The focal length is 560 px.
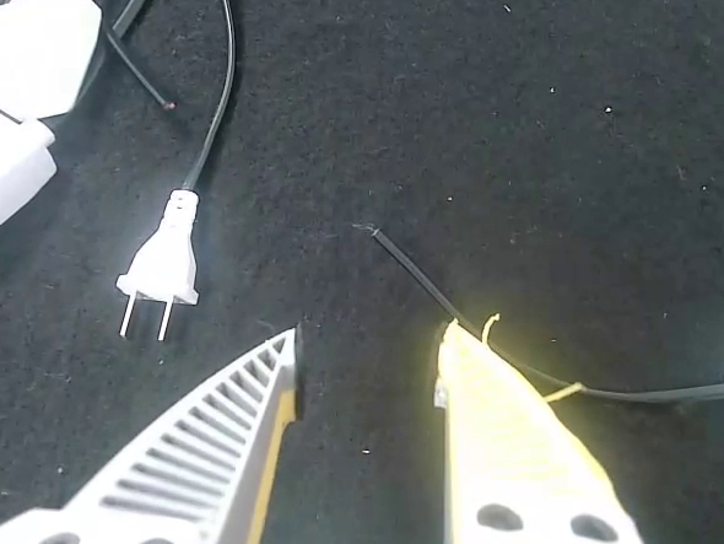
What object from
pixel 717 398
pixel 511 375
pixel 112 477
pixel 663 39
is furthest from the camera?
pixel 663 39

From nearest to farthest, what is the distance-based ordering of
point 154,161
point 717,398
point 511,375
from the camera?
point 511,375, point 717,398, point 154,161

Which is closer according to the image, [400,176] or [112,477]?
[112,477]

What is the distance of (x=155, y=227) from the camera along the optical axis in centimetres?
20.1

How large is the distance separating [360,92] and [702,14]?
15.5cm

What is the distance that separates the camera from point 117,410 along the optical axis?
0.18 m

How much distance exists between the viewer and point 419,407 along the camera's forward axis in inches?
6.99

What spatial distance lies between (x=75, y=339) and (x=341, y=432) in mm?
93

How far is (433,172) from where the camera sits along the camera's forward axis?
21.0 cm

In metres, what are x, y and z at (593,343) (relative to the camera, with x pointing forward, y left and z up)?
(0.186, -0.076, -0.023)

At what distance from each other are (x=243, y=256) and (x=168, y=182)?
4.3cm

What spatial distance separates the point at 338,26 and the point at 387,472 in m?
0.18

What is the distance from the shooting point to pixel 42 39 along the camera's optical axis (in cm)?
20.0

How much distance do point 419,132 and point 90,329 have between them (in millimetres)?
138

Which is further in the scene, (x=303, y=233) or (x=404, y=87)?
(x=404, y=87)

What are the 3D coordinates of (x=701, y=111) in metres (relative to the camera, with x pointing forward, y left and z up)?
(0.221, -0.134, 0.064)

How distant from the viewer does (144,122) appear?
0.22 meters

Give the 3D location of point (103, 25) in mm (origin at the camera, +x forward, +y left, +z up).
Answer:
(227, 106, 101)

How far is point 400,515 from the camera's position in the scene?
16.6cm

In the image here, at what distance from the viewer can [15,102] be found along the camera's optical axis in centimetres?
20.0

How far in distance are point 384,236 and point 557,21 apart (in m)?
0.13

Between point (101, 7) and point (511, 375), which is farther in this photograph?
point (101, 7)

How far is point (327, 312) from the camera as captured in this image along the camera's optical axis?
0.620ft
